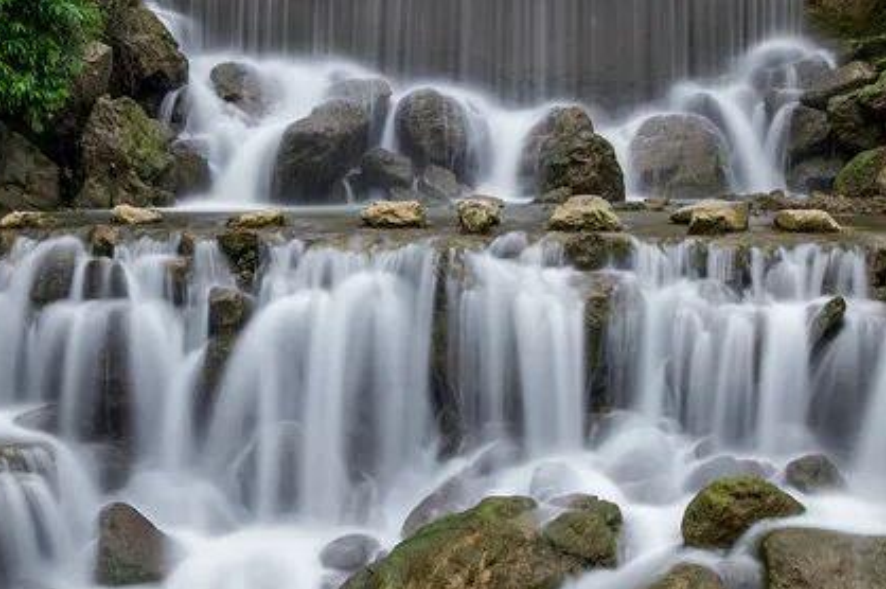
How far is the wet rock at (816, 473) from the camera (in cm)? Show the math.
Edge pixels: (783, 473), (841, 473)
True size ≈ 37.8 cm
Apparent size = 841 − 783 = 58 px
Focal length ≈ 1110 px
Depth = focal length × true size ÷ apparent size = 1110 × 37.8 ÷ 58 = 723.4 cm
